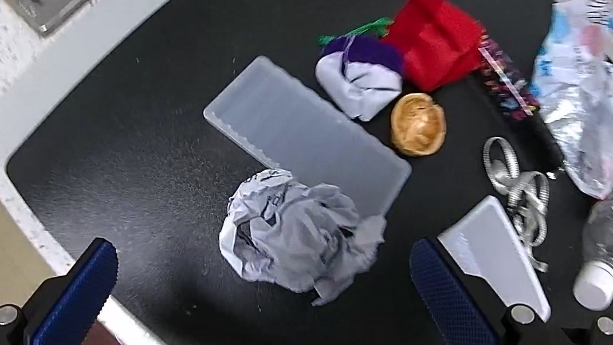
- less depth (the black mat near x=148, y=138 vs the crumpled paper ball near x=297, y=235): the crumpled paper ball
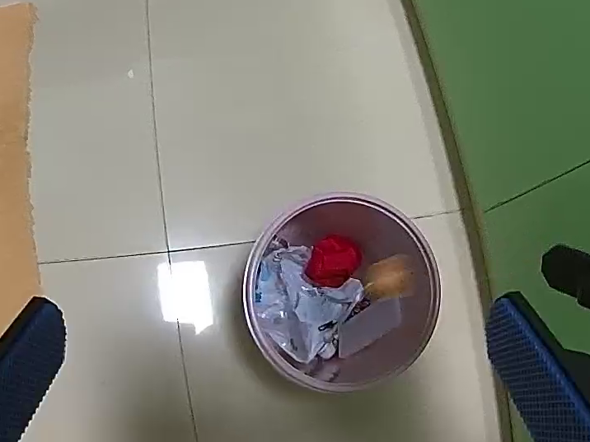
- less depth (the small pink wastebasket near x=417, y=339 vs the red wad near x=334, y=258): the small pink wastebasket
